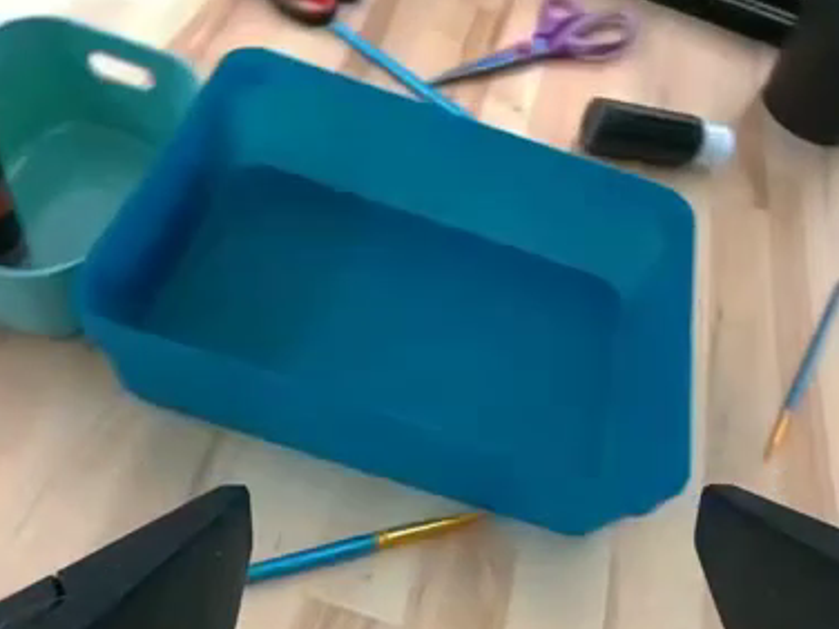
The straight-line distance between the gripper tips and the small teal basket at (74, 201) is 0.339 m.
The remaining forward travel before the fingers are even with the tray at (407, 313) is 0.277 m.
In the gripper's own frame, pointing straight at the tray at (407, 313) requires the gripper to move down.
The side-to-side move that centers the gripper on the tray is 0.014 m left.
